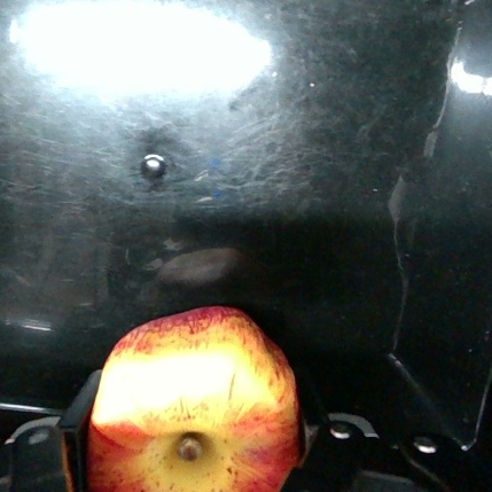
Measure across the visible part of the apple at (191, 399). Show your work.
True span ≈ 5.7 cm
Edges: (95, 399), (298, 399)
Apparent span = 298 - 95 = 203 px
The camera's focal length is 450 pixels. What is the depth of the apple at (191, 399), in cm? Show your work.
Distance from the camera = focal length × true span / apparent span = 450 × 5.7 / 203 = 12.6 cm
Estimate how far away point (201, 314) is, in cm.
14.0
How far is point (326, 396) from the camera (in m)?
0.174
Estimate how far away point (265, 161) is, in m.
0.165
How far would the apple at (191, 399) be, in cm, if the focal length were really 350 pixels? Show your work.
Distance from the camera = focal length × true span / apparent span = 350 × 5.7 / 203 = 9.8 cm
